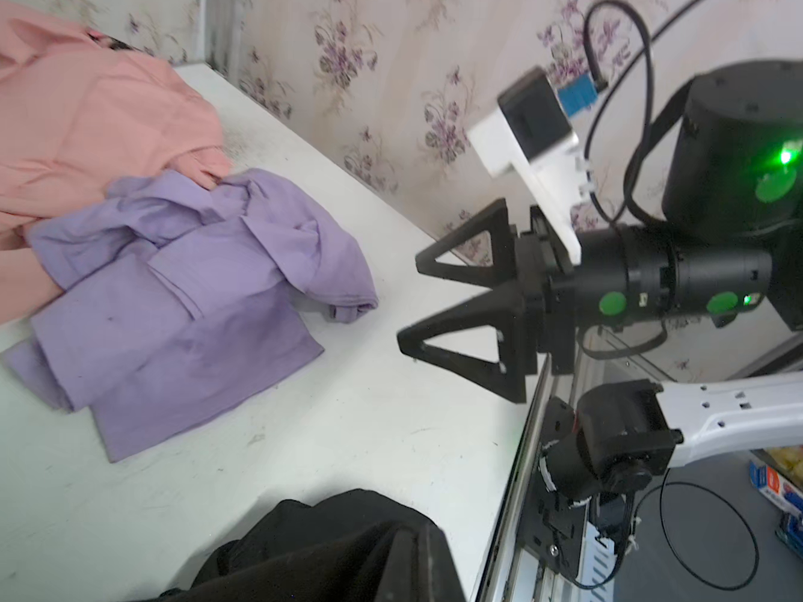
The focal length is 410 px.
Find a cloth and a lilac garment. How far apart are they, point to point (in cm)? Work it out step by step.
Cloth: pixel (3, 115), depth ≈ 36.9 cm
Lilac garment: pixel (171, 331), depth ≈ 34.4 cm
Gap in the image plane ≈ 25.0 cm
Depth gap = 36.9 - 34.4 = 2.5 cm
Total distance = √(gap in the image plane² + depth gap²) = √(25.0² + 2.5²) = 25.1 cm
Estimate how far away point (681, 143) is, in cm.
19.5
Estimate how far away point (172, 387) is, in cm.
35.0
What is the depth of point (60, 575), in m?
0.261
